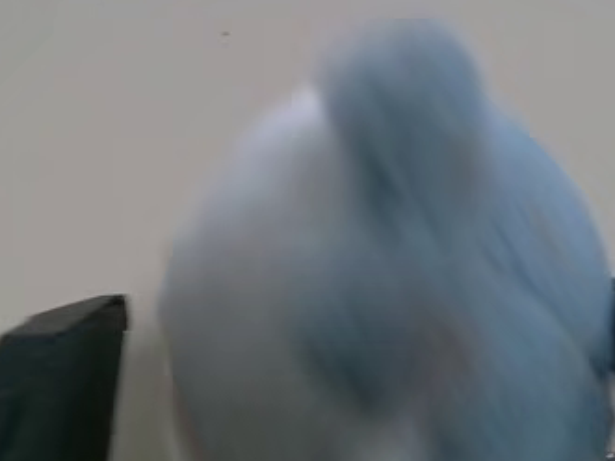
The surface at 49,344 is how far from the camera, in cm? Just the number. 7.9
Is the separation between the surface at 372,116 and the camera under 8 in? yes
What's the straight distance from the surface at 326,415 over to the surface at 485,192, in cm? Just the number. 3.1
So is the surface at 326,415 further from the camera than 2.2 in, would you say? yes
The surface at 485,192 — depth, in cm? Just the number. 8.4
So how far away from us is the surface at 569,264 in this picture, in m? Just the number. 0.091
